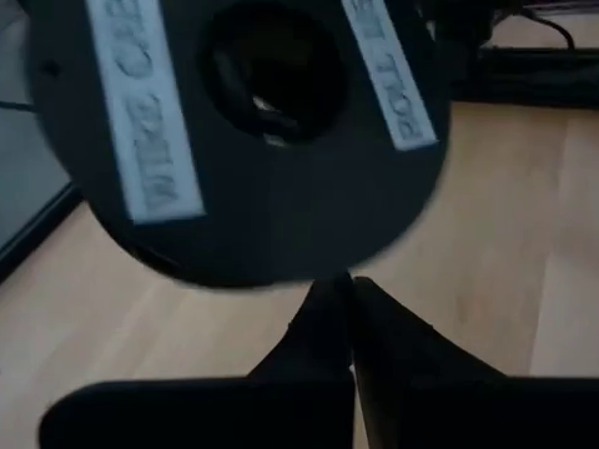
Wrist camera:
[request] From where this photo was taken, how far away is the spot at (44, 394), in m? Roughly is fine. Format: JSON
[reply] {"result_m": 0.34}
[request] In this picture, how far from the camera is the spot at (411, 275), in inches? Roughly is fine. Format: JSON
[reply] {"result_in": 12}
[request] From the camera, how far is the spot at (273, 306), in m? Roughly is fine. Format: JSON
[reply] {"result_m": 0.33}
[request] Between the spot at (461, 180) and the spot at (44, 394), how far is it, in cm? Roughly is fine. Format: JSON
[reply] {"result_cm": 40}
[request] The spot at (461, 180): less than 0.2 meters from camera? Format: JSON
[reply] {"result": false}
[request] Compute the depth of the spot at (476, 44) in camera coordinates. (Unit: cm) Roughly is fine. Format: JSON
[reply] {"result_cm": 37}
